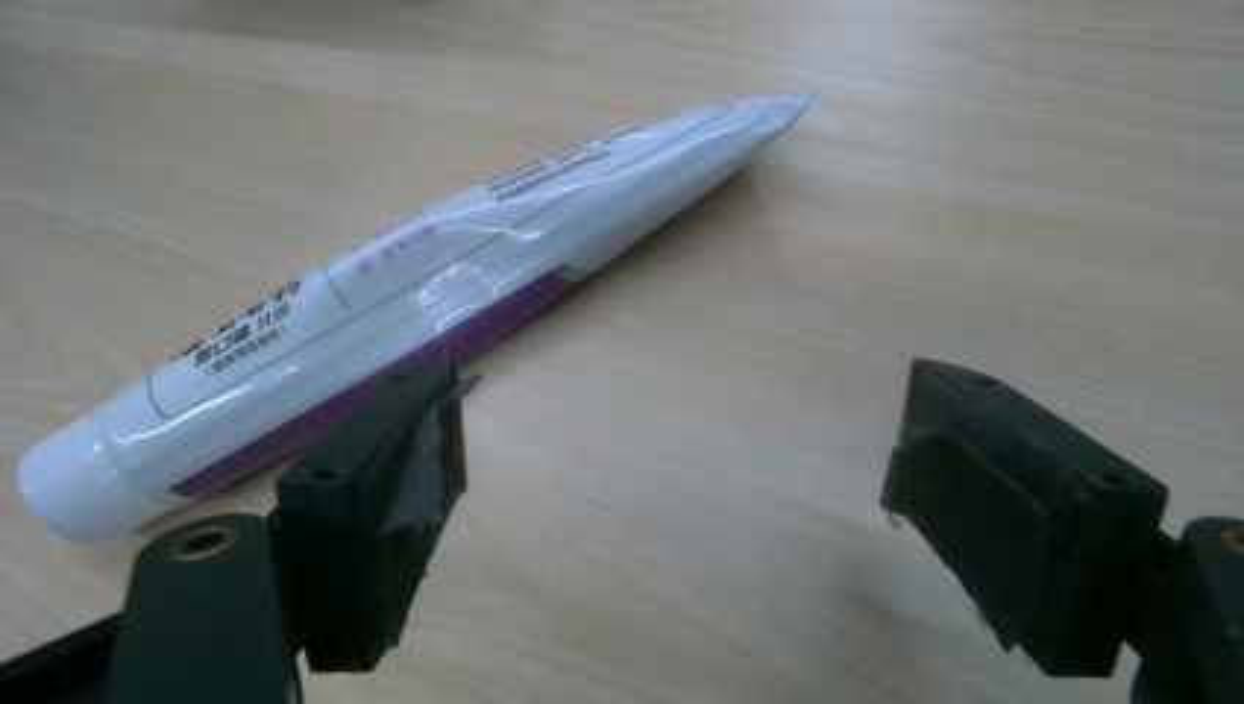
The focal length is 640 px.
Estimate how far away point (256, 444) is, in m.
0.14
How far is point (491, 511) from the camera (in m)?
0.14
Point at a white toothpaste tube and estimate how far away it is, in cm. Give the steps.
Pixel: (418, 297)
Endpoints: (385, 232), (451, 353)
Apparent span = sqrt((451 - 385)^2 + (353 - 232)^2) = 138 px
Actual span: about 3.2 cm
Distance = focal length * actual span / apparent span = 640 * 3.2 / 138 = 14.8 cm
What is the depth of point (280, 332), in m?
0.14
